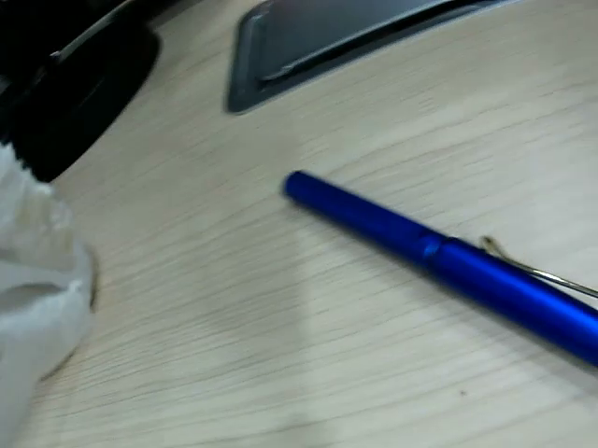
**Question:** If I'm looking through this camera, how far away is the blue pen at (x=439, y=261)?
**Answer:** 15.3 centimeters

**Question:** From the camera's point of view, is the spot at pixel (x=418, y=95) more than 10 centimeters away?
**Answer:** yes

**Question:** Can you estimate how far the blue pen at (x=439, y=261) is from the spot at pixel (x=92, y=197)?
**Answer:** 22.3 centimeters

